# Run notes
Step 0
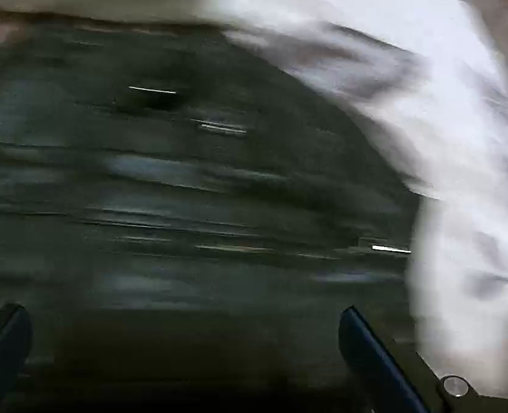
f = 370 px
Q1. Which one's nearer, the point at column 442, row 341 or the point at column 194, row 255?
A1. point at column 194, row 255

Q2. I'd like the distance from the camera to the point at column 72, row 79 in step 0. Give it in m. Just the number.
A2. 0.252

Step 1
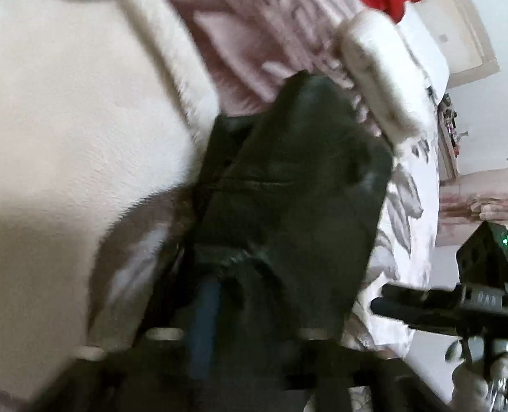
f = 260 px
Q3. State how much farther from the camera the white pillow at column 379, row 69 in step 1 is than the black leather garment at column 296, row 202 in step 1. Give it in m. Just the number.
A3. 0.191

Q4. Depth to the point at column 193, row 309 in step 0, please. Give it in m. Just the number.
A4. 0.217

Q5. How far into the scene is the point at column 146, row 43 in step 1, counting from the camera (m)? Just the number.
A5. 0.155

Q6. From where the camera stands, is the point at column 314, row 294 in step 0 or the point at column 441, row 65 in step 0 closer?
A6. point at column 314, row 294 in step 0

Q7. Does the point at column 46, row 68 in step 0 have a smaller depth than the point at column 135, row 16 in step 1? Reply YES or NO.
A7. NO

